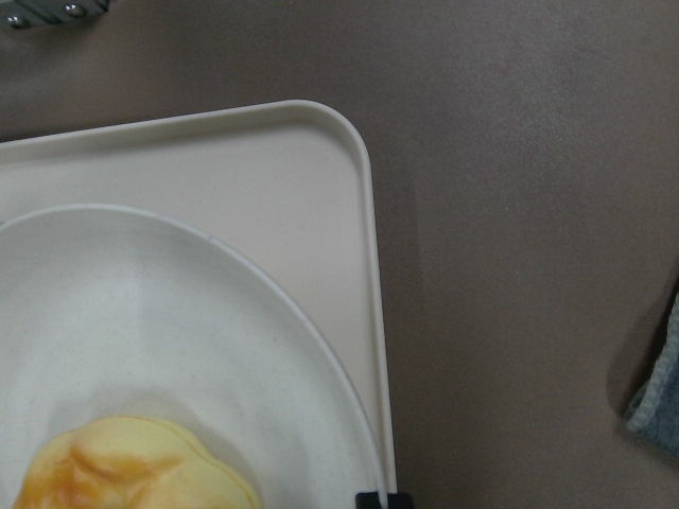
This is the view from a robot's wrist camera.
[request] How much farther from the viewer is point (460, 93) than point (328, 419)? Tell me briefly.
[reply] Approximately 2.0 in.
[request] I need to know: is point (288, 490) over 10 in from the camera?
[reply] no
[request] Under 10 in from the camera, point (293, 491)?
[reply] yes
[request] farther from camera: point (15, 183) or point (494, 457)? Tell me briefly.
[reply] Point (15, 183), by depth.
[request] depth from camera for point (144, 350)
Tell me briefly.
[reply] Depth: 7.6 in.
